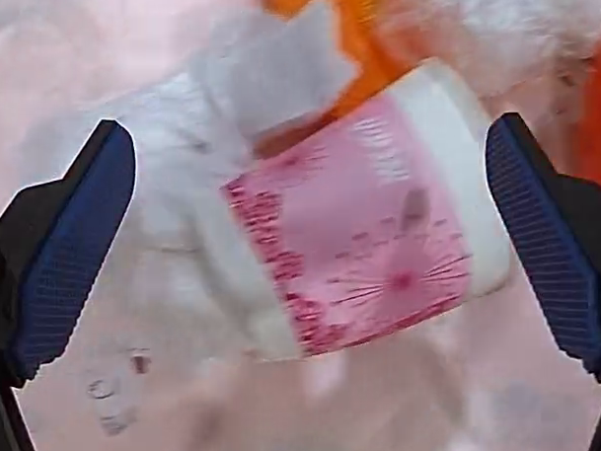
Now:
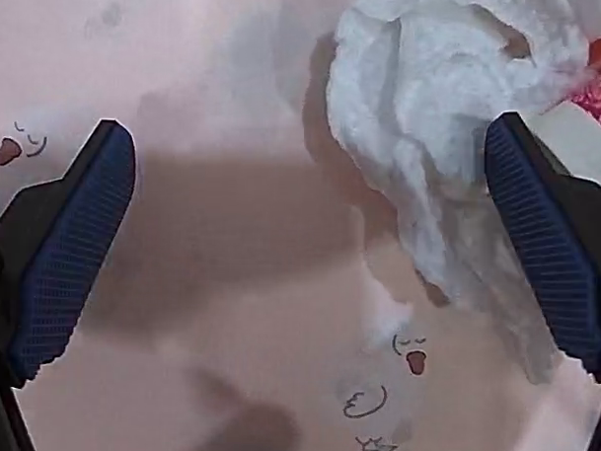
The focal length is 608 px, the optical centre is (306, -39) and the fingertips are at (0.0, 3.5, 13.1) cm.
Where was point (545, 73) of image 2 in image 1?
[224, 165]
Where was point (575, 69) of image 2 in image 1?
[245, 162]
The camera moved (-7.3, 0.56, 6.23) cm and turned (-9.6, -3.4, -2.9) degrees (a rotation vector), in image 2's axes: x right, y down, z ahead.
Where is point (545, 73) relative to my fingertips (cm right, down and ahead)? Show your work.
In image 1: (224, 165)
Lens distortion: too large to triangulate
Depth by eye ≈ 12.8 cm
Right of the camera ≈ 5.4 cm
Down from the camera ≈ 2.5 cm
Offset = (right, down, depth) - fingertips = (5.4, 2.5, 12.8) - (0.0, 3.5, 13.1) = (5.4, -1.0, -0.3) cm
Between the fingers? no
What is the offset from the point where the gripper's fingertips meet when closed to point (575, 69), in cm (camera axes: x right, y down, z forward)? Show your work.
In image 1: (245, 162)
Lens distortion: too large to triangulate
Depth by eye ≈ 12.8 cm
Right of the camera ≈ 6.2 cm
Down from the camera ≈ 2.5 cm
Offset = (right, down, depth) - fingertips = (6.2, 2.5, 12.8) - (0.0, 3.5, 13.1) = (6.2, -1.0, -0.3) cm
Between the fingers? no
